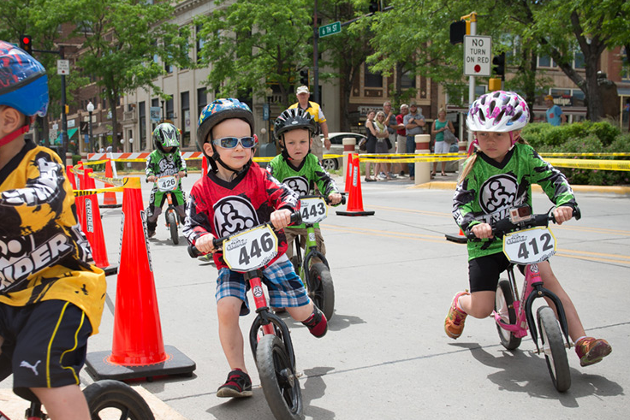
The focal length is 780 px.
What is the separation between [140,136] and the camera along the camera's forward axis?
233 ft

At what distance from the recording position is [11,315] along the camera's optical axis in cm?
253

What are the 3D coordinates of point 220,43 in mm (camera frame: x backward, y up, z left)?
(-44814, 9508, 5440)

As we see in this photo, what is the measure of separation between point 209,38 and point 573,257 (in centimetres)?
4162

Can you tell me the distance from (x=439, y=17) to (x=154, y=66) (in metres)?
26.7

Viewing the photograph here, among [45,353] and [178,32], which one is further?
[178,32]

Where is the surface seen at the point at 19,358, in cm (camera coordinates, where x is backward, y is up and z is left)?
(-237, -47, 93)

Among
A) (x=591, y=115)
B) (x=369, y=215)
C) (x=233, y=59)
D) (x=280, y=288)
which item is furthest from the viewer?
(x=233, y=59)

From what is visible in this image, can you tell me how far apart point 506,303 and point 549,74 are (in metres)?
58.9

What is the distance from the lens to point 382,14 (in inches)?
1109

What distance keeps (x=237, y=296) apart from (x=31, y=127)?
1.69m

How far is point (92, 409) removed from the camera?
2685 millimetres

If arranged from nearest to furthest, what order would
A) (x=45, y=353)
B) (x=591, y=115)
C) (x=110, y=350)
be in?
(x=45, y=353), (x=110, y=350), (x=591, y=115)

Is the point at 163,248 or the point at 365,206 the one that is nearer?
the point at 163,248

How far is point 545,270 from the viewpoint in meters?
4.76

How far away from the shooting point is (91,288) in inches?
102

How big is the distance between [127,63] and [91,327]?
48.1 meters

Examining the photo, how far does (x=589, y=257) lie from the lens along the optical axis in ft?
28.6

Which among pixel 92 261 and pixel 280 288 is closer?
pixel 92 261

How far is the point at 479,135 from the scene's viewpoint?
16.1ft

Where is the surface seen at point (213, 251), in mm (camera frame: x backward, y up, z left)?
(-4058, -216, 534)

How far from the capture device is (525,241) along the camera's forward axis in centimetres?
458

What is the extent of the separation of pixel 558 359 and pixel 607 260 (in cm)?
459
